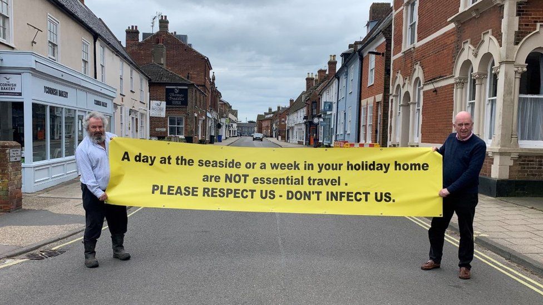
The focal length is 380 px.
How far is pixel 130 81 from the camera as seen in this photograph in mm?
24594

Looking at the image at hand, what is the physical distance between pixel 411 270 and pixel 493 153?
700cm

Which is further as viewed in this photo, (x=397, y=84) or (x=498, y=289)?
(x=397, y=84)

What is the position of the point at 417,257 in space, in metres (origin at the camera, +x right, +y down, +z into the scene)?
(2.10, 1.52, 5.53)

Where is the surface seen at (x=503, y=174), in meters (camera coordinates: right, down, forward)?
(6.23, 0.60, 10.28)

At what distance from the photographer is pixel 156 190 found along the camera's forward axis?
5.60m

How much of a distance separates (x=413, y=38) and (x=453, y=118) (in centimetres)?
586

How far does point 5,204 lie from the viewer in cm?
793

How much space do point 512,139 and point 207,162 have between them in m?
8.67

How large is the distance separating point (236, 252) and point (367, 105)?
2044 centimetres

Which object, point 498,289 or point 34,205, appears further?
point 34,205

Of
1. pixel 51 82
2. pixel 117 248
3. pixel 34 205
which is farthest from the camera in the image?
pixel 51 82

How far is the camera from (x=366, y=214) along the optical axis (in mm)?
5527

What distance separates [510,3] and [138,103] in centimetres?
2288

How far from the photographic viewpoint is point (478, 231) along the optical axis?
271 inches

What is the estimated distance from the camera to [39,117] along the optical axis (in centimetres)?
1070

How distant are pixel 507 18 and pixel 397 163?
23.6ft

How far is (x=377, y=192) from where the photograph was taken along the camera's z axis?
18.2ft

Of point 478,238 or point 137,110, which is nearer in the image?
point 478,238

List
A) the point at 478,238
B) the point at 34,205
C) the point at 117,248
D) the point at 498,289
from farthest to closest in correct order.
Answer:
the point at 34,205 > the point at 478,238 > the point at 117,248 > the point at 498,289

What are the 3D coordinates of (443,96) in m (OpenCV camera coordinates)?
(6.17, -2.01, 13.73)

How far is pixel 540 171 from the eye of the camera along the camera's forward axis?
1032 centimetres

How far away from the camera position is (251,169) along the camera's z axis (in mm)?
5730
